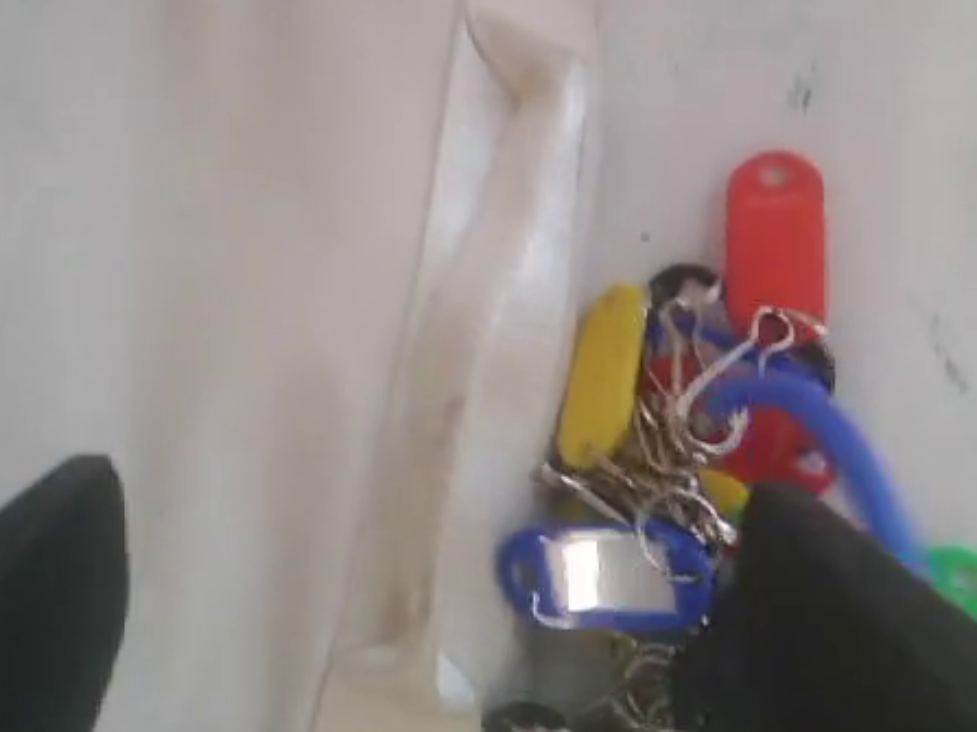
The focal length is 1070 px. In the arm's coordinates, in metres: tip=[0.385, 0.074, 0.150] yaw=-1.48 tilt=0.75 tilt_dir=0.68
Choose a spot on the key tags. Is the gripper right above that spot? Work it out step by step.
Key tags: at (680, 440)
Going straight down, the gripper lands at: (665, 546)
Offset right in the image ≈ 0.002 m
Offset up in the image ≈ 0.021 m
Image right, in the arm's axes = (cos(yaw), sin(yaw)) = (cos(-1.48), sin(-1.48)) = (0.091, -0.996)
Image up, in the arm's axes = (-sin(yaw), cos(yaw)) = (0.996, 0.091)
Move = offset right × image right + offset up × image up = 0.002 × (0.091, -0.996) + 0.021 × (0.996, 0.091) = (0.021, 0.000) m
Goal = tip + move = (0.385, 0.074) + (0.021, 0.000) = (0.406, 0.074) m
Distance to move = √(0.021² + 0.000²) = 0.021 m
Lined up (within 0.02 m)? 0.021 ≥ 0.02, so no
